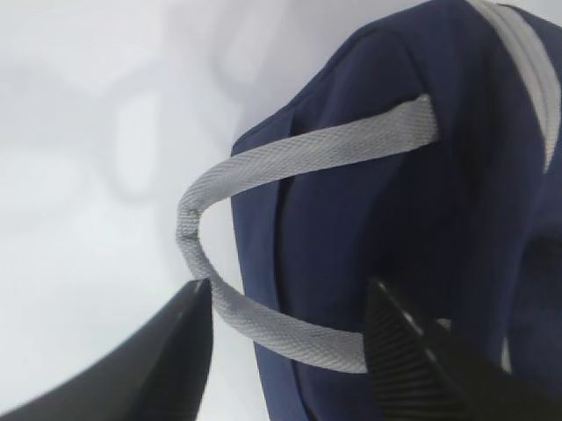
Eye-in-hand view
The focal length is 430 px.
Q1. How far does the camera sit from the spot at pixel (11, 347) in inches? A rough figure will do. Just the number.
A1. 14

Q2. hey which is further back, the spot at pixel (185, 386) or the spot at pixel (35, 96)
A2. spot at pixel (35, 96)

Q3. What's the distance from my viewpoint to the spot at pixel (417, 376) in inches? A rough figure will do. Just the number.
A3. 3

